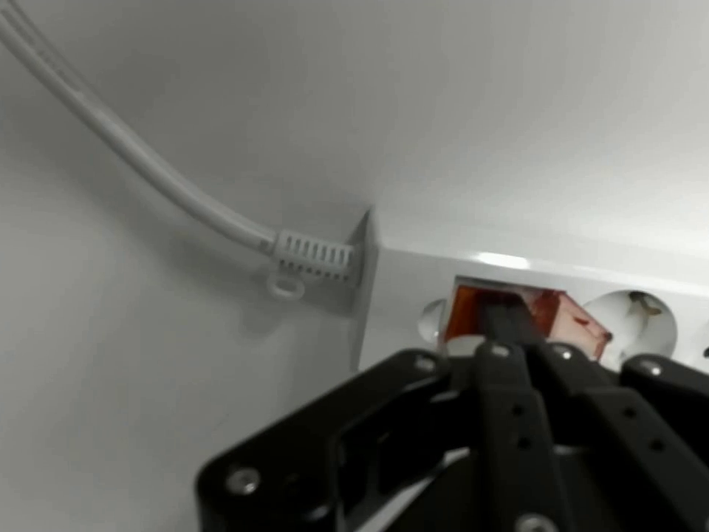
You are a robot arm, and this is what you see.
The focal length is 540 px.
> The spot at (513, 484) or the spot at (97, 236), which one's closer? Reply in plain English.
the spot at (513, 484)
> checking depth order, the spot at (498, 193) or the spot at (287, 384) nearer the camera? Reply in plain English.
The spot at (498, 193) is closer.
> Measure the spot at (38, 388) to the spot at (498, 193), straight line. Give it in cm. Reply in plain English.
My estimate is 19.3 cm.
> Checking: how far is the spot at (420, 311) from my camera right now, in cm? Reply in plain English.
Around 16.8 cm.
